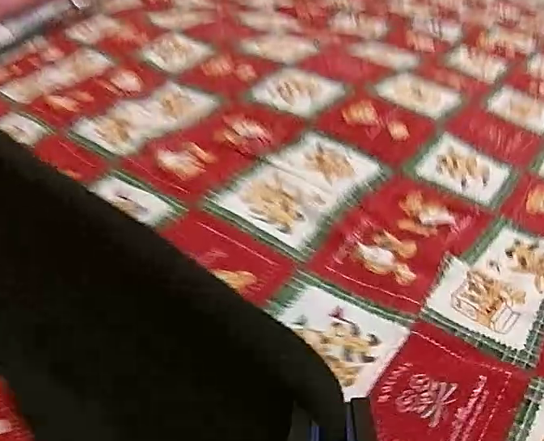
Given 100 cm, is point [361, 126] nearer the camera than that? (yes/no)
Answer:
Yes.
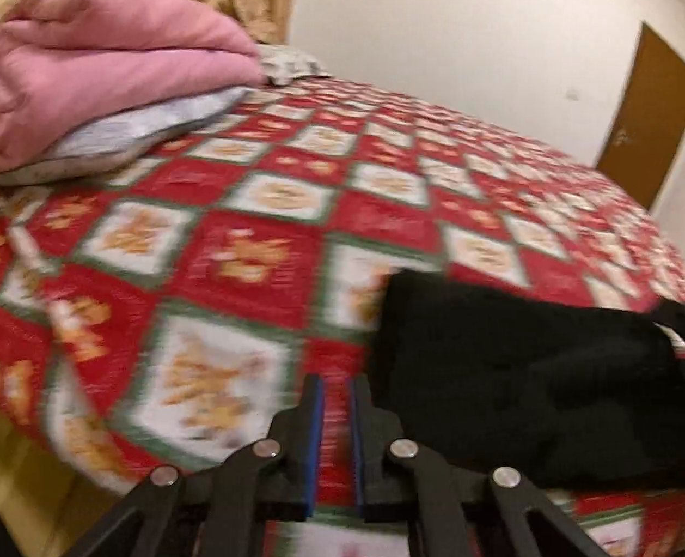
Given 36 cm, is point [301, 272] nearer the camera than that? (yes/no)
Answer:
Yes.
